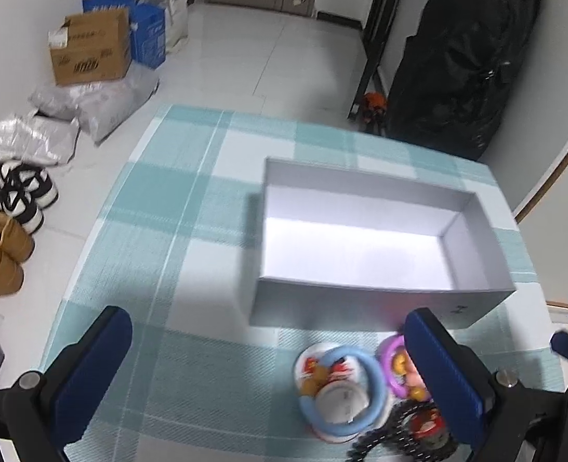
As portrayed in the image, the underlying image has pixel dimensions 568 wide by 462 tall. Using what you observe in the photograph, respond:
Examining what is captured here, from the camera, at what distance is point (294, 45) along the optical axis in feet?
5.280

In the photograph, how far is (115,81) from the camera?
881 mm

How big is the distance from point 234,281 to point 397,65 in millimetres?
1234

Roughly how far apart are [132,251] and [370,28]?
217.3 centimetres

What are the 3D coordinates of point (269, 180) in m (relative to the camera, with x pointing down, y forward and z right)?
(-0.037, 0.231, -0.010)

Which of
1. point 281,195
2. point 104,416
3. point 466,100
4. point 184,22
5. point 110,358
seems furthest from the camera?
point 184,22

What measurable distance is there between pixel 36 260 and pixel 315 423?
0.765 meters

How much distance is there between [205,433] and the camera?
15.6 centimetres

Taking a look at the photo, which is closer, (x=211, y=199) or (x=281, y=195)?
(x=281, y=195)

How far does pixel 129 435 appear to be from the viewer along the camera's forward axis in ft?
0.471

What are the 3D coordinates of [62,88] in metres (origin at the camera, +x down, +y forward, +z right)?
(-0.485, 0.817, -0.751)

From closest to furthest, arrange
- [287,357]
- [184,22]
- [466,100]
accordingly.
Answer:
[287,357] < [466,100] < [184,22]

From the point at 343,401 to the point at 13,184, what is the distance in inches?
35.70

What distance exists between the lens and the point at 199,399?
0.552ft

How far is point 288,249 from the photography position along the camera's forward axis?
0.247 metres

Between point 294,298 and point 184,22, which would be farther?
point 184,22

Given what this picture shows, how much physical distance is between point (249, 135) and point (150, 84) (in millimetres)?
930

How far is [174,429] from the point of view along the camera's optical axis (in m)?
0.153

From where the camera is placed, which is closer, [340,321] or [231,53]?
[340,321]

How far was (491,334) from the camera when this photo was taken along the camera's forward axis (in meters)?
0.226

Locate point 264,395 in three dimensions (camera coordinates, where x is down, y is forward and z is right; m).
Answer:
(0.101, 0.177, -0.011)

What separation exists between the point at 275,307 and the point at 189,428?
0.090m

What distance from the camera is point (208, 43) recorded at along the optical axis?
1.456 metres
